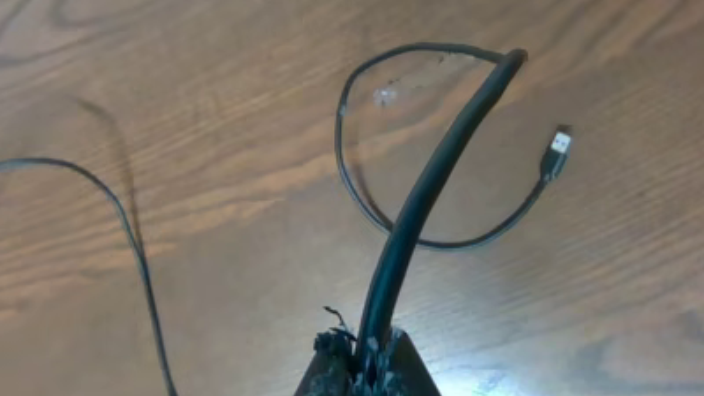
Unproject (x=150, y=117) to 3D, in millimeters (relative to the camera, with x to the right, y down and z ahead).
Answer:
(-178, -72, 502)

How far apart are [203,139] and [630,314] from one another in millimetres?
358

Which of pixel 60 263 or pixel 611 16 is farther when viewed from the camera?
pixel 60 263

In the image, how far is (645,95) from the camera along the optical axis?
39.7 centimetres

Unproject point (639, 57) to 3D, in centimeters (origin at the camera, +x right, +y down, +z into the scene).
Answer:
(20.4, -10.0, 39.8)

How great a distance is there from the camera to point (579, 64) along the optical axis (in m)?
0.41

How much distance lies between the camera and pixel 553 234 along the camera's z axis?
41.2cm

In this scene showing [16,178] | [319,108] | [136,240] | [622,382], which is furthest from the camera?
[16,178]

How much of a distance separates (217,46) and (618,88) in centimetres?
32.1

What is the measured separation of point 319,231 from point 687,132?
27.6cm

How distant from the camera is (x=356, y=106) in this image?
0.45m

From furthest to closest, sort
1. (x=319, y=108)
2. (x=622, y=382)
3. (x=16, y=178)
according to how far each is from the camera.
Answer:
1. (x=16, y=178)
2. (x=319, y=108)
3. (x=622, y=382)

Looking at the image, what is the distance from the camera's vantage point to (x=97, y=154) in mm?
516

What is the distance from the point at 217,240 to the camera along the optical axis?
48.3 centimetres

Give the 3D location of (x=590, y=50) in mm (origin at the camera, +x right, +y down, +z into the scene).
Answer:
(172, -107, 406)

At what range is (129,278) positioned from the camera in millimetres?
505

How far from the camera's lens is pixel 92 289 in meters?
0.52

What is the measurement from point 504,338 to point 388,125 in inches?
7.14

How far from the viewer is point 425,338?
436 mm

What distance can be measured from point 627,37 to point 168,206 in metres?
0.39

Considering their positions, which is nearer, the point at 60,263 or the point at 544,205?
the point at 544,205

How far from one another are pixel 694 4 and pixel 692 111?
0.247 ft

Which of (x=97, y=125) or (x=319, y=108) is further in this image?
(x=97, y=125)
